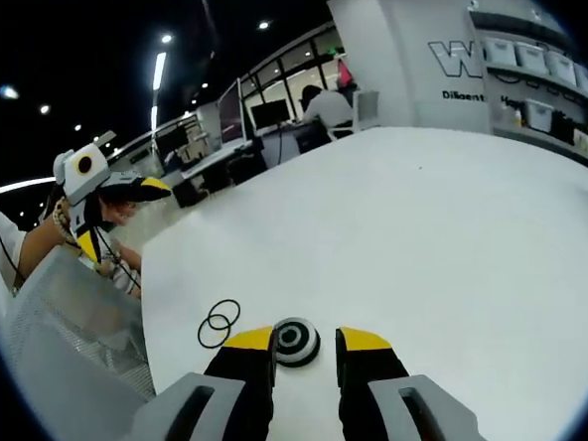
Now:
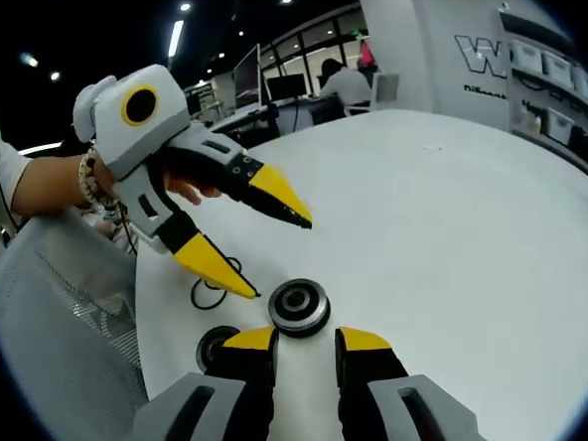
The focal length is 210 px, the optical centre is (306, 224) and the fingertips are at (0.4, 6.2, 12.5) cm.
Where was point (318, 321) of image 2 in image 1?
[310, 352]
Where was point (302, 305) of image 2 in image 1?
[295, 341]
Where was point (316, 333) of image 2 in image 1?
[308, 363]
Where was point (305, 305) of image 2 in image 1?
[297, 341]
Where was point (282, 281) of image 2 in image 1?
[278, 319]
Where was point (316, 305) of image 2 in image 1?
[307, 340]
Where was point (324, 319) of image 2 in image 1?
[315, 350]
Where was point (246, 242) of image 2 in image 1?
[243, 281]
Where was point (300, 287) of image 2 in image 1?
[293, 325]
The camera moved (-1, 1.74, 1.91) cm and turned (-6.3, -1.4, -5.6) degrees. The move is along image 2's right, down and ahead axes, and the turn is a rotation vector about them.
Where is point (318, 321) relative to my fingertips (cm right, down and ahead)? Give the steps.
Same point in image 1: (310, 352)
Lens distortion: too large to triangulate
Depth by eye ≈ 12.8 cm
Right of the camera ≈ 0.8 cm
Down from the camera ≈ 6.4 cm
From the fingertips = (right, down, depth) - fingertips = (0.8, 6.4, 12.8) - (0.4, 6.2, 12.5) = (0.4, 0.2, 0.3) cm
Between the fingers? yes
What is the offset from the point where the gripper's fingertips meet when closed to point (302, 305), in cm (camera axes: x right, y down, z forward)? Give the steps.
Same point in image 1: (295, 341)
Lens distortion: too large to triangulate
Depth by eye ≈ 13.3 cm
Right of the camera ≈ -0.3 cm
Down from the camera ≈ 5.4 cm
From the fingertips = (right, down, depth) - fingertips = (-0.3, 5.4, 13.3) - (0.4, 6.2, 12.5) = (-0.7, -0.8, 0.8) cm
Between the fingers? maybe
